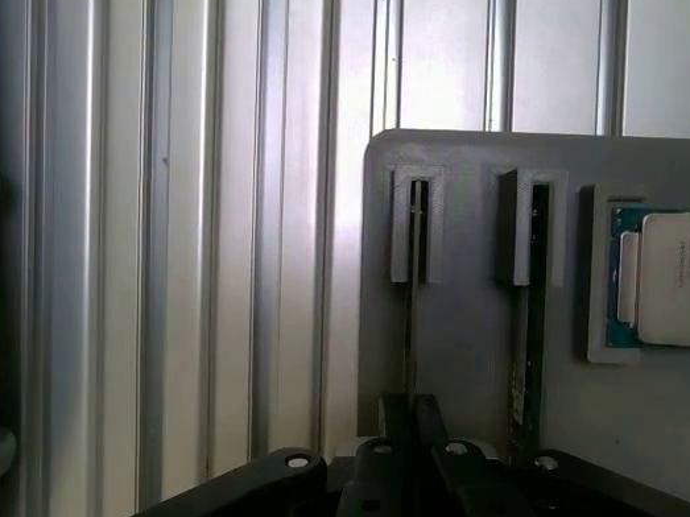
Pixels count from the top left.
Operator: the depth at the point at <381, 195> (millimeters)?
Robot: 174
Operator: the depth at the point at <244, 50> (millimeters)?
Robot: 183
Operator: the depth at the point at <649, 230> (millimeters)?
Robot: 157
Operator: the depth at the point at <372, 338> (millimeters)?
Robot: 177
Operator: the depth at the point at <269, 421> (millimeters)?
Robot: 189
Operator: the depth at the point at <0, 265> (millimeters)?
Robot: 188
